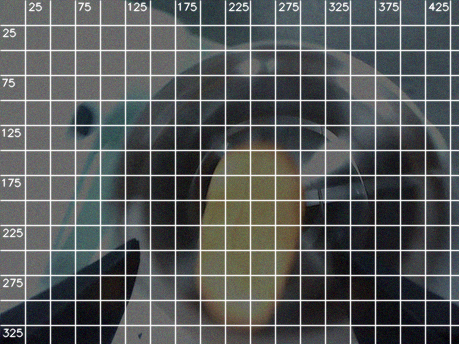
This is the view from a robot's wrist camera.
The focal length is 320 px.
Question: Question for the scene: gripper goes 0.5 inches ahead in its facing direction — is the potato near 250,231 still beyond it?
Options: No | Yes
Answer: Yes

